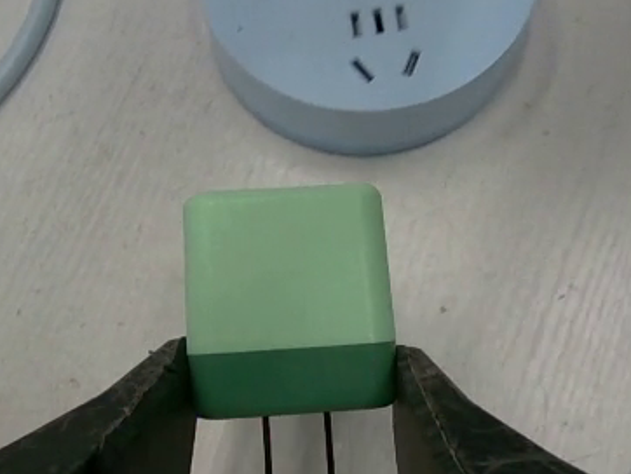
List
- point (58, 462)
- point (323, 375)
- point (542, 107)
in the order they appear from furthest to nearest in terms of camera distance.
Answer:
1. point (542, 107)
2. point (323, 375)
3. point (58, 462)

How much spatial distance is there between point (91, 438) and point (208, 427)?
10.8 centimetres

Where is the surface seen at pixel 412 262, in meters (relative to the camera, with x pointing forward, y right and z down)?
(0.205, 0.029, 0.008)

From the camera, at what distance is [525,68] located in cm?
22.1

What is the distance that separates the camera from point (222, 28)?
19.8 cm

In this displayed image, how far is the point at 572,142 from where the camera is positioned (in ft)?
0.699

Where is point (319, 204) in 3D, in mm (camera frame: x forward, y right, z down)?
(134, 1, -6)

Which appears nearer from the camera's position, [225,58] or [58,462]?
[58,462]

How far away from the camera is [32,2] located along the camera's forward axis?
0.232m

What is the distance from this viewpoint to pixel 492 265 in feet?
0.668

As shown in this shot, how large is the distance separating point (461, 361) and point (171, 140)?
11.3 cm

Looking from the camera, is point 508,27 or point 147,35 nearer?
point 508,27

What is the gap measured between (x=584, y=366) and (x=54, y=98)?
7.28 inches

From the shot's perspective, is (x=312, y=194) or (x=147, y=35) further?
(x=147, y=35)

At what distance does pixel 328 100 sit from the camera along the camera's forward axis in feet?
0.623

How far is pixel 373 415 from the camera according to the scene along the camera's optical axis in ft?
0.634

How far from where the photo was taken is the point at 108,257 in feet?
0.690

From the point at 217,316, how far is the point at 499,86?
0.134m

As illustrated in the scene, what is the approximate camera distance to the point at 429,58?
192 millimetres

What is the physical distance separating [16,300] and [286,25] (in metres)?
0.115

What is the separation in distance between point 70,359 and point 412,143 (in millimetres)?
121

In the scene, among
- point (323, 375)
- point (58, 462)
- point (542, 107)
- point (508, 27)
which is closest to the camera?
point (58, 462)

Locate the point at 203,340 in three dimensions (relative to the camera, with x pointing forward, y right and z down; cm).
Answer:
(13.0, -2.1, 2.0)
